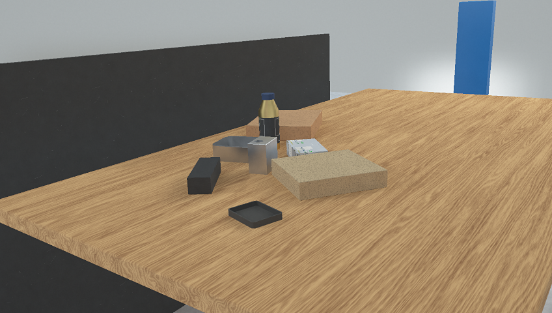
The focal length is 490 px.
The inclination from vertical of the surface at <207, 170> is 90°.
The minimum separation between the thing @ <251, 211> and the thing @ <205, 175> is 10.2 cm.
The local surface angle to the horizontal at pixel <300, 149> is 0°.
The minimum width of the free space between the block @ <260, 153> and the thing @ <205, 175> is 5.9 cm.
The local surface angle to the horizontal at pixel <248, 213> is 0°.
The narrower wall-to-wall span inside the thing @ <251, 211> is 5.4 cm.
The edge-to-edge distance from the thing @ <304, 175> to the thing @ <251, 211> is 6.8 cm.
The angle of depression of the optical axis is 16°.
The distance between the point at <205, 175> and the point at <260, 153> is 13.5 cm.
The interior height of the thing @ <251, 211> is 0.8 cm.
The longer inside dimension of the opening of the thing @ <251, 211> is 7.0 cm.
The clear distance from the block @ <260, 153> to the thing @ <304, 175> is 0.9 cm.
